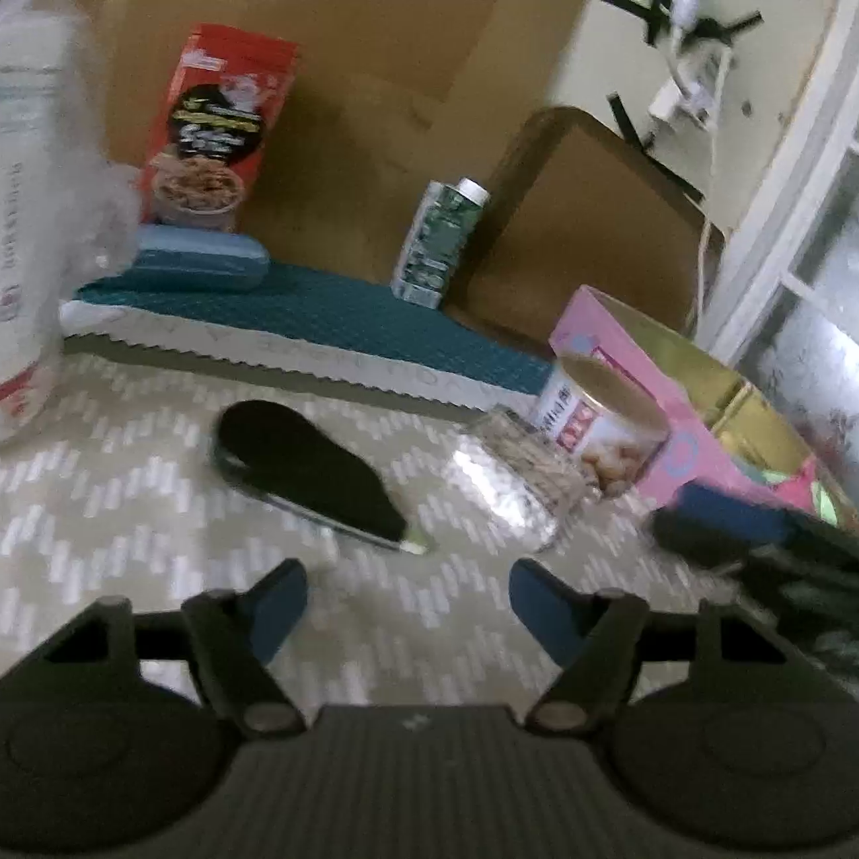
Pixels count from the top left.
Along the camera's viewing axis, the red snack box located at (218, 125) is 26.8 cm out.
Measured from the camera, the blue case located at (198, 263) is 28.1 cm away.
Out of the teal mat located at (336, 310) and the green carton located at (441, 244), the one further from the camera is the green carton.
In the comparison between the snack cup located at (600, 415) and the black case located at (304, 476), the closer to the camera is the black case.
